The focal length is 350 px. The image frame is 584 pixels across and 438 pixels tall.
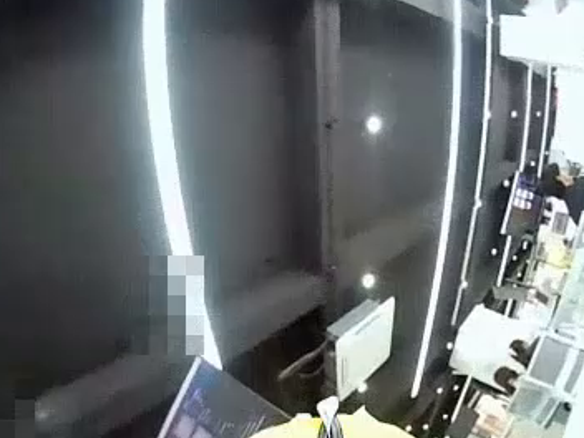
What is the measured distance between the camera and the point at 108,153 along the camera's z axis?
191.8cm

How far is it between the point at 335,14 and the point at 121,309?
273.5 cm

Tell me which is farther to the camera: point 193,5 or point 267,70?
point 267,70

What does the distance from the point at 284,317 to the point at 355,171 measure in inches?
56.71

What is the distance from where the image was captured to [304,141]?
2765mm

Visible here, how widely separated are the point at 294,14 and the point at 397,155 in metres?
1.786

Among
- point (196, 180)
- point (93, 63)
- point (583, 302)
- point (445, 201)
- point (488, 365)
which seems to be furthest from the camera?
point (488, 365)

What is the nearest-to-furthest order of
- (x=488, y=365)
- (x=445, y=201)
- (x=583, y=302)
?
(x=583, y=302)
(x=445, y=201)
(x=488, y=365)

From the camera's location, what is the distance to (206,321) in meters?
2.011

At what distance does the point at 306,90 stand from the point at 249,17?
2.427 ft

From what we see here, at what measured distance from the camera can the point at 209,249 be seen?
2438 millimetres

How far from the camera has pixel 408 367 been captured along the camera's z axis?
4.658 meters

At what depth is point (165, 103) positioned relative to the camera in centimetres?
155.2

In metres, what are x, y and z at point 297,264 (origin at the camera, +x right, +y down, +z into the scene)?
(0.050, 0.400, 3.063)

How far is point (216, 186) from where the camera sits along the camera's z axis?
2361mm

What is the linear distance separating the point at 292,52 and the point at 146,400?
286.4cm

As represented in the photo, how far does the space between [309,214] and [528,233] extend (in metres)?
1.960

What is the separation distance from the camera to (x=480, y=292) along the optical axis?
588.3 centimetres

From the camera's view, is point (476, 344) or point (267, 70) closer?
point (267, 70)

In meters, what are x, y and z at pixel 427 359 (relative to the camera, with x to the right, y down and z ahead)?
(2.174, 2.250, 5.039)

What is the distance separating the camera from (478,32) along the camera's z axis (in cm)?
388.4

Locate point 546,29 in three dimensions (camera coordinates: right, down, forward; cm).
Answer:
(348.7, -290.4, 348.2)

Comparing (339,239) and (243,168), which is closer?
(243,168)
